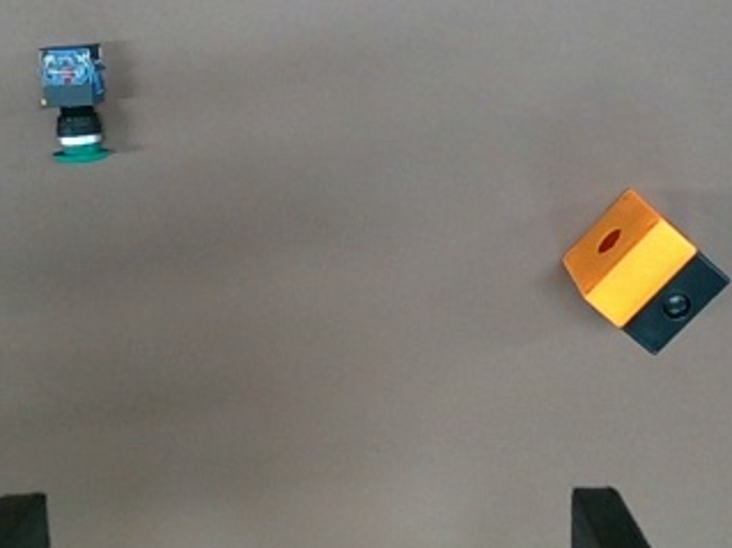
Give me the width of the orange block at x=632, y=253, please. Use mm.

70 millimetres.

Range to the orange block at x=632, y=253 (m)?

0.564 metres.

